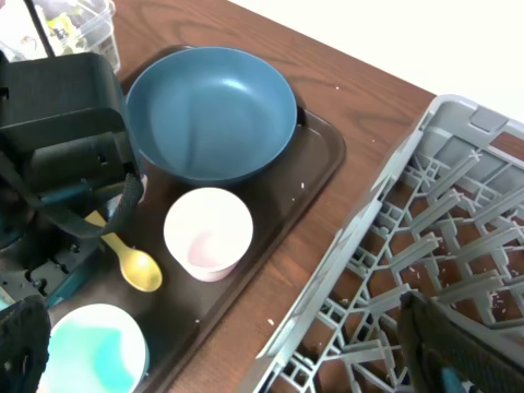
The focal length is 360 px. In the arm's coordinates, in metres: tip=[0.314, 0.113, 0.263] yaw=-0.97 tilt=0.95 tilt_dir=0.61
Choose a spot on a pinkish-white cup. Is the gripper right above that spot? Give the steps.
Pinkish-white cup: pixel (209, 225)
Where the gripper would land: (219, 376)
Error right in the picture ~ -0.009 m
Error up in the picture ~ 0.112 m
Picture right, in the arm's axes = (cos(yaw), sin(yaw)) = (cos(-0.97), sin(-0.97)) = (0.565, -0.825)
Picture up, in the arm's axes = (-sin(yaw), cos(yaw)) = (0.825, 0.565)
Move = error right * picture right + error up * picture up = -0.009 * (0.565, -0.825) + 0.112 * (0.825, 0.565) = (0.087, 0.071) m
Target = tip + move = (0.314, 0.113) + (0.087, 0.071) = (0.401, 0.184) m
Distance to move = sqrt(0.087**2 + 0.071**2) = 0.112 m
Lined up (within 0.02 m)? 0.112 >= 0.02, so no
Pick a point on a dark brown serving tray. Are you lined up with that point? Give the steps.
Dark brown serving tray: pixel (189, 300)
Where the gripper would land: (219, 376)
Error right in the picture ~ -0.030 m
Error up in the picture ~ 0.068 m
Picture right, in the arm's axes = (cos(yaw), sin(yaw)) = (cos(-0.97), sin(-0.97)) = (0.565, -0.825)
Picture up, in the arm's axes = (-sin(yaw), cos(yaw)) = (0.825, 0.565)
Move = error right * picture right + error up * picture up = -0.030 * (0.565, -0.825) + 0.068 * (0.825, 0.565) = (0.039, 0.063) m
Target = tip + move = (0.314, 0.113) + (0.039, 0.063) = (0.353, 0.176) m
Distance to move = sqrt(0.039**2 + 0.063**2) = 0.074 m
Lined up (within 0.02 m)? 0.074 >= 0.02, so no
